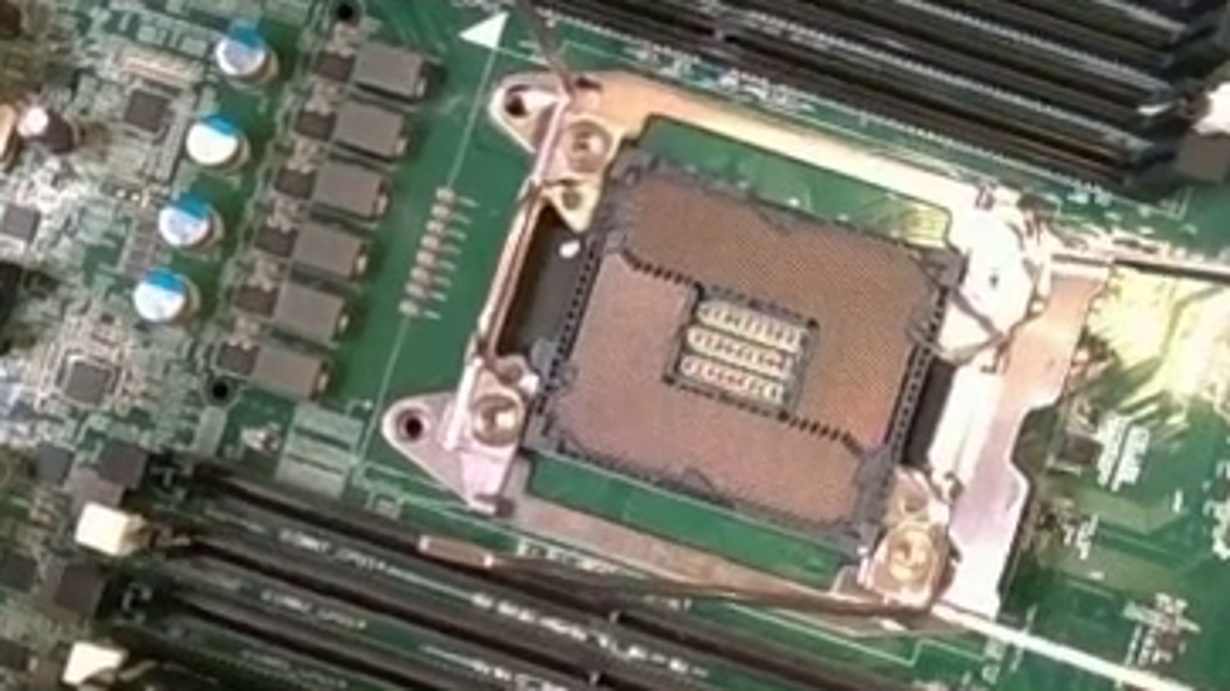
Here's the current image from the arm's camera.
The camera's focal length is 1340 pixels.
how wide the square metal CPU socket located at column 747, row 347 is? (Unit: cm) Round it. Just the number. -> 6
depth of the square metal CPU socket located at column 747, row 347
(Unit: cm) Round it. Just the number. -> 22
